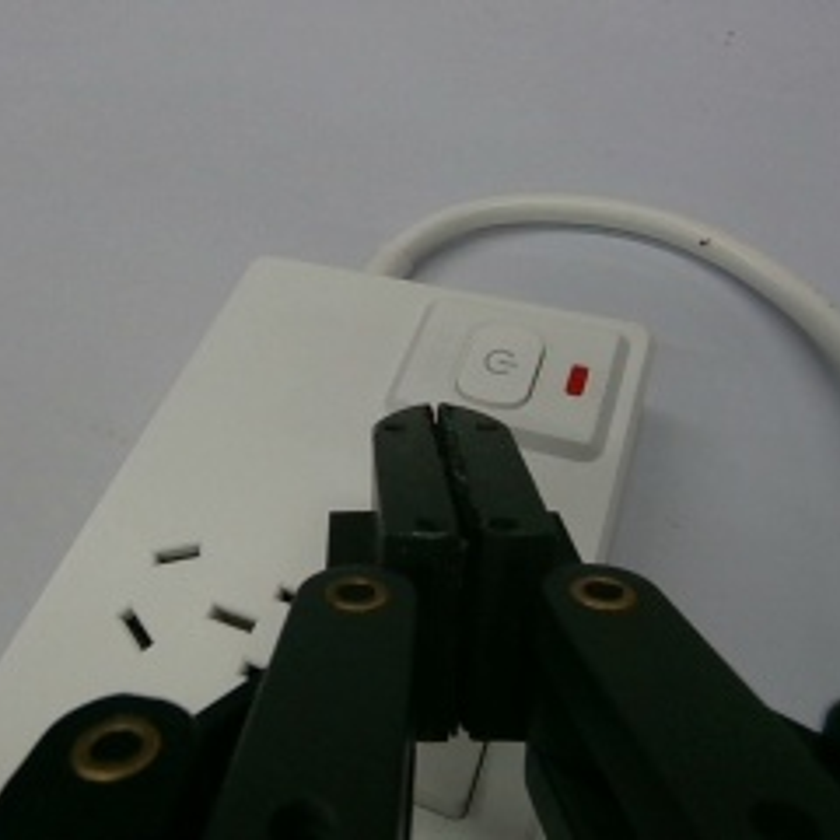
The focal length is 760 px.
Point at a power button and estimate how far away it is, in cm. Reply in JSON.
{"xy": [502, 358], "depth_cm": 13.8}
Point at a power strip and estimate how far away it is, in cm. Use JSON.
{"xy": [337, 344], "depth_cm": 14.8}
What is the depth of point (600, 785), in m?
0.062
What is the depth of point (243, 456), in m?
0.136
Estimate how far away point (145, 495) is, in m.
0.135
